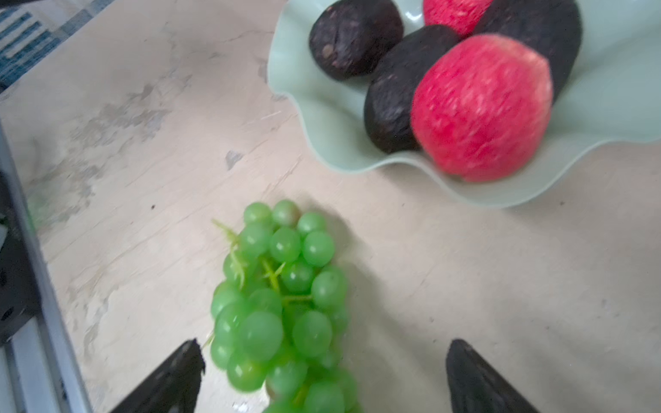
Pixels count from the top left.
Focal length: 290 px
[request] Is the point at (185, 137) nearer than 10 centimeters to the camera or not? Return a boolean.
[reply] false
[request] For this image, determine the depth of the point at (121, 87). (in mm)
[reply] Approximately 322 millimeters.
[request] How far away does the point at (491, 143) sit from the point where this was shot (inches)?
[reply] Close to 4.6 inches.
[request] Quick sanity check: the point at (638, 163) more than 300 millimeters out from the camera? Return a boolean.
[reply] false
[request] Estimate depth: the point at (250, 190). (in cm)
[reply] 23.0 centimeters.
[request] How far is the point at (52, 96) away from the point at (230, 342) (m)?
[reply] Around 0.419 meters.
